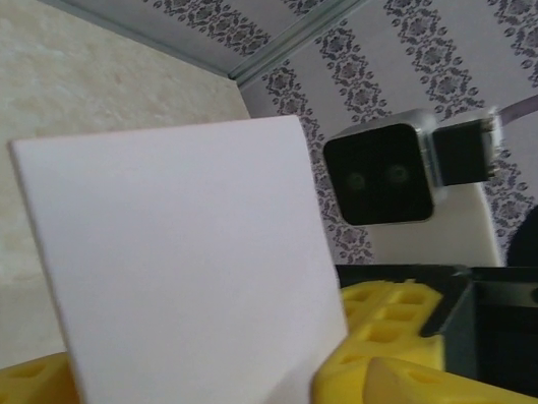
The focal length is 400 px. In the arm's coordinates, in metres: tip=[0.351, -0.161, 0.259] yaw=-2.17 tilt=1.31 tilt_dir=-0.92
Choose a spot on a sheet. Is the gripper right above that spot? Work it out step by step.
Sheet: pixel (221, 388)
Going straight down, the gripper lands at: (226, 375)
Offset right in the picture ≈ -0.006 m
Offset up in the picture ≈ -0.005 m
Picture right, in the arm's axes = (cos(yaw), sin(yaw)) = (cos(-2.17), sin(-2.17)) = (-0.564, -0.826)
Picture up, in the arm's axes = (-sin(yaw), cos(yaw)) = (0.826, -0.564)
Move = offset right × picture right + offset up × picture up = -0.006 × (-0.564, -0.826) + (-0.005) × (0.826, -0.564) = (-0.001, 0.008) m
New position = tip + move = (0.351, -0.161) + (-0.001, 0.008) = (0.350, -0.153) m
Distance to move = √((-0.001)² + 0.008²) = 0.008 m
Lined up (within 0.02 m)? 0.008 < 0.02, so yes
